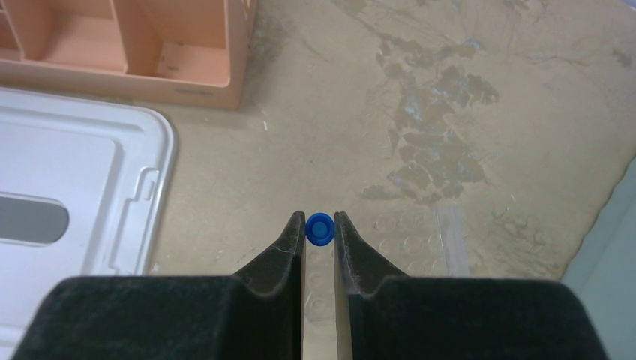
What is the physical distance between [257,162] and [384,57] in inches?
6.36

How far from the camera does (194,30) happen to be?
0.937 feet

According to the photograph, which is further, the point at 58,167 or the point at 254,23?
the point at 254,23

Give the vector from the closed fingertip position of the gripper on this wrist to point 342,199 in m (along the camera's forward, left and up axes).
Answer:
(0.135, -0.017, 0.003)

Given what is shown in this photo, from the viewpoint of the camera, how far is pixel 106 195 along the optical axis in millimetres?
260

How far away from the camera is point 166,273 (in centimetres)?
26.3

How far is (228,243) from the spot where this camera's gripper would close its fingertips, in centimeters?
14.8

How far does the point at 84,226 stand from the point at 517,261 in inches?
14.16

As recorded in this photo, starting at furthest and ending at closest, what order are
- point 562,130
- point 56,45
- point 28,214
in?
point 562,130, point 56,45, point 28,214

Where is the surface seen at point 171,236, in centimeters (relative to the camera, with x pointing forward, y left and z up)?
(27.0, 12.7, -4.3)

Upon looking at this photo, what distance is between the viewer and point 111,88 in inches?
10.79

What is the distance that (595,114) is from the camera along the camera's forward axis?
12.60 inches

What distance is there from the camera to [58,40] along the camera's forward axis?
0.899ft

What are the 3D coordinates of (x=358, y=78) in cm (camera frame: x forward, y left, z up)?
(31.3, -3.3, 10.3)

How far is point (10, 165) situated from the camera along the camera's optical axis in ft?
0.852

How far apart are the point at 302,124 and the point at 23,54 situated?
22.5 centimetres

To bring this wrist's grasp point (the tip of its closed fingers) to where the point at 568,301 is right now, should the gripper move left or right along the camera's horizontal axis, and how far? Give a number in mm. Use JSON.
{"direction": "right", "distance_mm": 27}

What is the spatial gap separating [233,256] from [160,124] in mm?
127

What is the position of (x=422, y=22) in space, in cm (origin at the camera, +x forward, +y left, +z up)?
(33.2, -10.1, 16.7)

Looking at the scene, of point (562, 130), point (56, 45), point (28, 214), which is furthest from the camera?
point (562, 130)

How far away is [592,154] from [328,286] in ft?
0.926

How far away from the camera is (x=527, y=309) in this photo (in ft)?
0.106

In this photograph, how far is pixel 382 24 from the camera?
32.8 centimetres

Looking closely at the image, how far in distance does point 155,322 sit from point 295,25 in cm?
33.8

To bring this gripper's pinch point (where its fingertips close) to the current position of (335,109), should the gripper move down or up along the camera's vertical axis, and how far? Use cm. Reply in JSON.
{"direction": "up", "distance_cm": 8.6}

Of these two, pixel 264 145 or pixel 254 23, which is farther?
pixel 254 23
